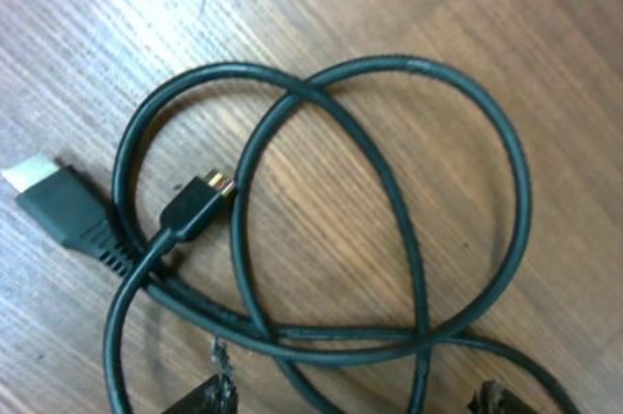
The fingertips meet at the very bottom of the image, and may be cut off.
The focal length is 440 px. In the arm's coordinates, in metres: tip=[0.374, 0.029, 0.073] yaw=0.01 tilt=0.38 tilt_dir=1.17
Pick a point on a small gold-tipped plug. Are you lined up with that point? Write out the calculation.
Small gold-tipped plug: at (199, 207)
Spot straight below the gripper: (326, 306)
Offset right in the picture ≈ -0.045 m
Offset up in the picture ≈ 0.039 m
Picture right, in the arm's axes = (cos(yaw), sin(yaw)) = (cos(0.01), sin(0.01)) = (1.000, 0.010)
Picture up, in the arm's axes = (-sin(yaw), cos(yaw)) = (-0.010, 1.000)
Move = offset right × picture right + offset up × picture up = -0.045 × (1.000, 0.010) + 0.039 × (-0.010, 1.000) = (-0.045, 0.039) m
Target = tip + move = (0.374, 0.029) + (-0.045, 0.039) = (0.329, 0.068) m
Distance to move = √((-0.045)² + 0.039²) = 0.060 m
Lined up (within 0.02 m)? 0.060 ≥ 0.02, so no
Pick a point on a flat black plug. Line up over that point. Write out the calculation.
Flat black plug: at (63, 209)
Spot straight below the gripper: (326, 306)
Offset right in the picture ≈ -0.089 m
Offset up in the picture ≈ 0.039 m
Picture right, in the arm's axes = (cos(yaw), sin(yaw)) = (cos(0.01), sin(0.01)) = (1.000, 0.010)
Picture up, in the arm's axes = (-sin(yaw), cos(yaw)) = (-0.010, 1.000)
Move = offset right × picture right + offset up × picture up = -0.089 × (1.000, 0.010) + 0.039 × (-0.010, 1.000) = (-0.089, 0.038) m
Target = tip + move = (0.374, 0.029) + (-0.089, 0.038) = (0.285, 0.067) m
Distance to move = √((-0.089)² + 0.038²) = 0.097 m
Lined up already (within 0.02 m)? 0.097 ≥ 0.02, so no
